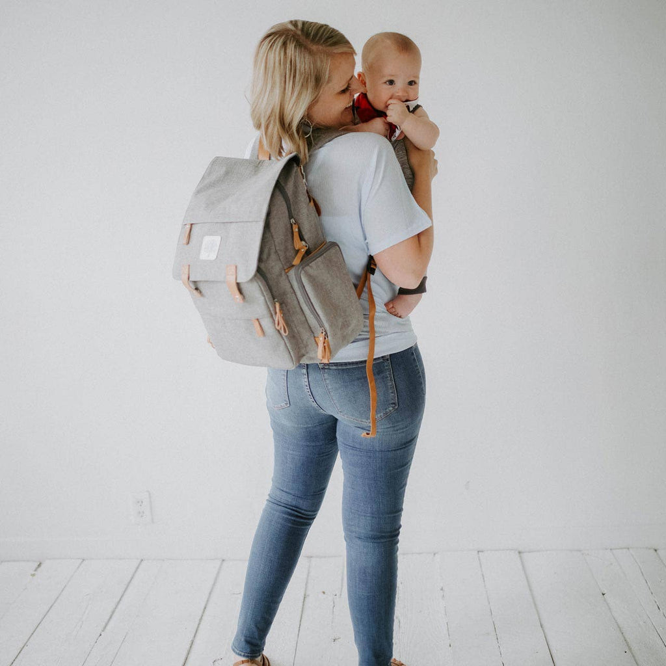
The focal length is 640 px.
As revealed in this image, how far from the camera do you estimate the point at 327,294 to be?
1.04m

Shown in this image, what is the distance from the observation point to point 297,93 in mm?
1037

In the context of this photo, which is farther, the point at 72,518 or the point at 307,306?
the point at 72,518

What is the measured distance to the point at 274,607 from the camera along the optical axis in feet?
4.56

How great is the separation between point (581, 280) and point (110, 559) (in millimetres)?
1648

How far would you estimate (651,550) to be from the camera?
1923mm

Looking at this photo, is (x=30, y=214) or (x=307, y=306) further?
(x=30, y=214)

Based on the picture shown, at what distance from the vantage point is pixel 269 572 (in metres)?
1.35

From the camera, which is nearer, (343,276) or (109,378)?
(343,276)

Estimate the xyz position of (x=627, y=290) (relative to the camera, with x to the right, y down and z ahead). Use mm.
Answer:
(816, -118, 1765)

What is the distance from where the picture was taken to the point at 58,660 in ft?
5.18

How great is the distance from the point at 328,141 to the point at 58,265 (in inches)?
42.3

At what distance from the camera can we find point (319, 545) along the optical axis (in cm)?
197

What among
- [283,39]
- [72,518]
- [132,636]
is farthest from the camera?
[72,518]

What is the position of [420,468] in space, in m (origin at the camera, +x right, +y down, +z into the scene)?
(0.26, 0.41, 1.92)

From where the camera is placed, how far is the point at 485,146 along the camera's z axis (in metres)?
1.68

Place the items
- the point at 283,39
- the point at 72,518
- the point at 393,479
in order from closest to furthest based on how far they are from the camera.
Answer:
the point at 283,39, the point at 393,479, the point at 72,518

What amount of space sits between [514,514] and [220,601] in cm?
91

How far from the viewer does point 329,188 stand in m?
1.06

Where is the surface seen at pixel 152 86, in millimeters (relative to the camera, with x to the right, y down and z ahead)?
(-479, -654, 1689)

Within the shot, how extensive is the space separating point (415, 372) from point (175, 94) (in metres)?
1.04

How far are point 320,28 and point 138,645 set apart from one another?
59.1 inches

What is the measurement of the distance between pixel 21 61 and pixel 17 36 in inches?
2.4
